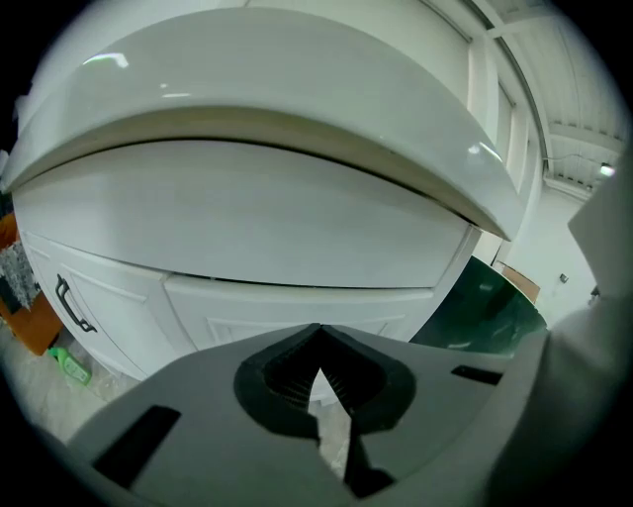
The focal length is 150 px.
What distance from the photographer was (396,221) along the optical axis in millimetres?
121

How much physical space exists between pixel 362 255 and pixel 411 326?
0.172 m

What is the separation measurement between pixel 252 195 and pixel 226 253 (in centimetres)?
5.1

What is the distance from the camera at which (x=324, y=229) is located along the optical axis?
11.4 centimetres

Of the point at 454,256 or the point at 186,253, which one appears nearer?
the point at 186,253

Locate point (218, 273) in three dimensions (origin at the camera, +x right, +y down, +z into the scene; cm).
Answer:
(-8.7, 1.9, 11.5)

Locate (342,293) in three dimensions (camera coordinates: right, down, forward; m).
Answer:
(0.024, 0.040, 0.140)

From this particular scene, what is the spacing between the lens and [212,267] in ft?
0.367

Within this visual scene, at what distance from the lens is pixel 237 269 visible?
0.379 ft

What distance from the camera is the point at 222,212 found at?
0.099 metres

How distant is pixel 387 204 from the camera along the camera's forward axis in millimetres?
114

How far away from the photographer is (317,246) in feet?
0.377

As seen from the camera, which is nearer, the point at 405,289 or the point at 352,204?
the point at 352,204

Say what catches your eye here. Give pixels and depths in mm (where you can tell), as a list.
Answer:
- thick overhanging counter [296,90]
- white vanity [246,213]: 102 mm
- green bottle [70,364]
- dark handle [67,302]

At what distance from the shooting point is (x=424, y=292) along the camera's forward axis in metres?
0.165

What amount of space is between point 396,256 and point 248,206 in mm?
131

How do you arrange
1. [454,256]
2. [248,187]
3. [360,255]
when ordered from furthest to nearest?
[454,256]
[360,255]
[248,187]

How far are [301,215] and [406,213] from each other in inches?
3.65
